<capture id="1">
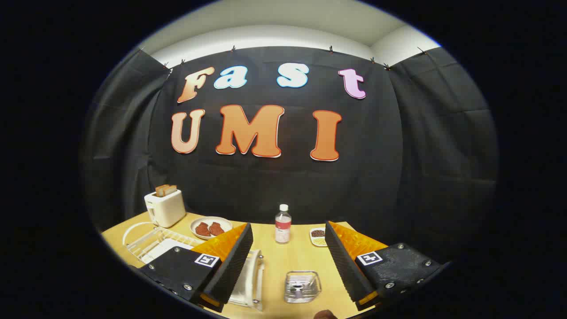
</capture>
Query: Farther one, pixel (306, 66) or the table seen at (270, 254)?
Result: pixel (306, 66)
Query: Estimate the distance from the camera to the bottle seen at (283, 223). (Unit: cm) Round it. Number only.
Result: 45
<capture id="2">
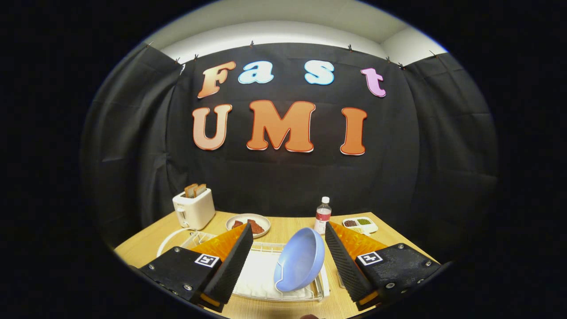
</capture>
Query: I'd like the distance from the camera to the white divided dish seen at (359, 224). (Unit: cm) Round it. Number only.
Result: 53
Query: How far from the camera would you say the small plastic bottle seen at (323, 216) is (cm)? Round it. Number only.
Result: 48
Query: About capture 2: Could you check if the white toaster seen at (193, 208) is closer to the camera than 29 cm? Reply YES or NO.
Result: NO
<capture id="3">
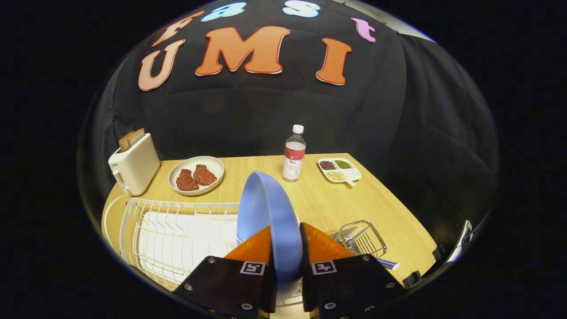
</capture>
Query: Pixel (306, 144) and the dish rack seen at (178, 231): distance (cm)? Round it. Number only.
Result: 61
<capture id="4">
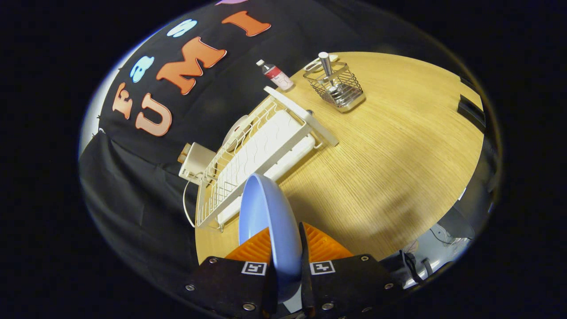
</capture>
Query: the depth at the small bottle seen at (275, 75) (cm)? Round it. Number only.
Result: 42
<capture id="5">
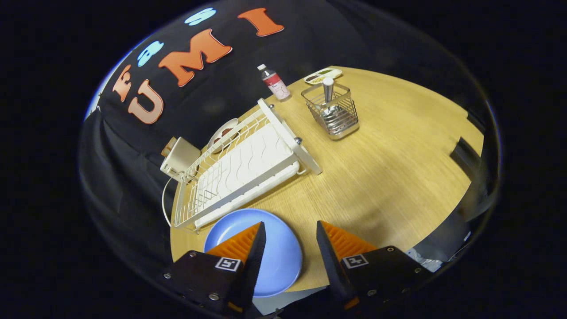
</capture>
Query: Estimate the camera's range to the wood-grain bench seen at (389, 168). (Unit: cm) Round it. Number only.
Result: 17
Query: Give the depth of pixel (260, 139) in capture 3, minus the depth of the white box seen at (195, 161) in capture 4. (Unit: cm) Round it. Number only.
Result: 10
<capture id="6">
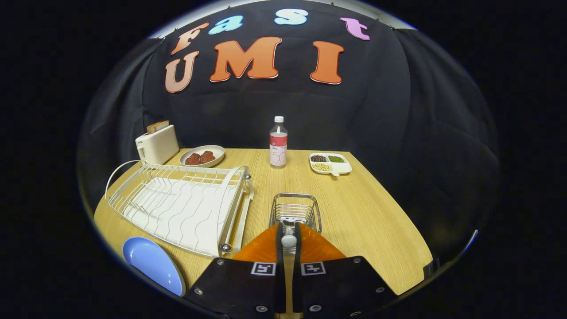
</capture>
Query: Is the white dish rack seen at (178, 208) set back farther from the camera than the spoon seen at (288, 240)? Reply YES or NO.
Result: YES
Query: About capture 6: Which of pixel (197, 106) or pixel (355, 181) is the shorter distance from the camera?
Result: pixel (355, 181)
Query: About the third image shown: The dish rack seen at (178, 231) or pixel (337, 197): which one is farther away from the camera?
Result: pixel (337, 197)
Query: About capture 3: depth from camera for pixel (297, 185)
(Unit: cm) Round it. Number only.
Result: 43
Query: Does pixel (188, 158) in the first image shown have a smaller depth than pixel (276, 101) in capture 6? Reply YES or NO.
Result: NO
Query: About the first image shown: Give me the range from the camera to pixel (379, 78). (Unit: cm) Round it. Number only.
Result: 66
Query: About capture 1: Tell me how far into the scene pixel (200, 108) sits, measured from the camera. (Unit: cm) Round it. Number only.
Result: 66
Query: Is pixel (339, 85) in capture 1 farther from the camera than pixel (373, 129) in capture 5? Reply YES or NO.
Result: YES
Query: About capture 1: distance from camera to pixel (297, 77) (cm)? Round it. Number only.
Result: 67
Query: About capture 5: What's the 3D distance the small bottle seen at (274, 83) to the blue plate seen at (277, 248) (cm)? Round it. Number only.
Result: 52
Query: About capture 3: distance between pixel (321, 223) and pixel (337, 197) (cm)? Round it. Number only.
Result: 12
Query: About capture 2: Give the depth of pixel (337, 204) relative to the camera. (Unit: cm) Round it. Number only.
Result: 73
